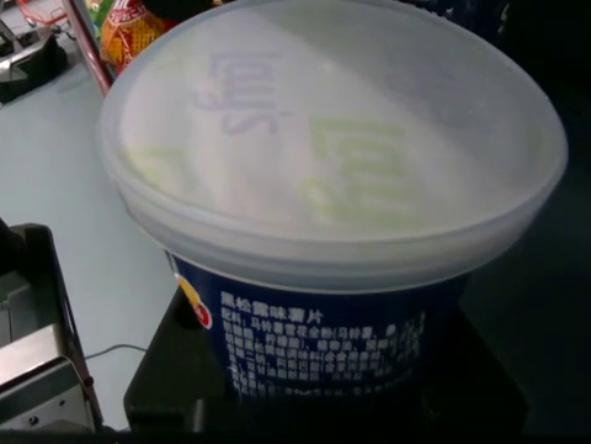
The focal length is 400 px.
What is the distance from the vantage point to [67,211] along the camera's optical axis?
178.6cm

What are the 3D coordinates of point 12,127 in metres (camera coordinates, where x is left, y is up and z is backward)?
(1.743, 0.581, -2.330)

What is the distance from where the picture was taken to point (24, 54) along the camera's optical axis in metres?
2.54

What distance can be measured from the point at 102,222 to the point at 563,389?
179.2cm

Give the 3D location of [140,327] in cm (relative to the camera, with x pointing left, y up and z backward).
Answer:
(54.8, -37.2, -137.4)

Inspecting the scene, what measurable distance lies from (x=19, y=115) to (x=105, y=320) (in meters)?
1.81

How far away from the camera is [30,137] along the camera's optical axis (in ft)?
7.32

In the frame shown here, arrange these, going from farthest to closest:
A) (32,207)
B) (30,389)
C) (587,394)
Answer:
(32,207)
(30,389)
(587,394)

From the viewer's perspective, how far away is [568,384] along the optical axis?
0.24 metres

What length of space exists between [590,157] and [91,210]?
186.1cm

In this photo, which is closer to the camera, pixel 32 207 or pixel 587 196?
pixel 587 196

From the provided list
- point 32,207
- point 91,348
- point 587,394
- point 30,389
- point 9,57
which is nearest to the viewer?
point 587,394

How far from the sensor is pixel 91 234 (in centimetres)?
167.8

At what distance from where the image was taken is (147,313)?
4.613ft

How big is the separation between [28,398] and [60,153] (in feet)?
6.56

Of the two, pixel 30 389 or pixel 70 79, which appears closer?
pixel 30 389

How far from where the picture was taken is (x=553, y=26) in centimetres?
32.3

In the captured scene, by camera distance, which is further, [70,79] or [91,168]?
[70,79]

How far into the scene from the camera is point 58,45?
2.79 meters

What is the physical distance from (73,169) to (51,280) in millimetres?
1709

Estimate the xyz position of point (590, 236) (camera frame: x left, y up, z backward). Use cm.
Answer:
(-20.3, -1.0, -29.2)

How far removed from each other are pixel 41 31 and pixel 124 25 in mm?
3057

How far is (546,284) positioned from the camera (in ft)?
0.92
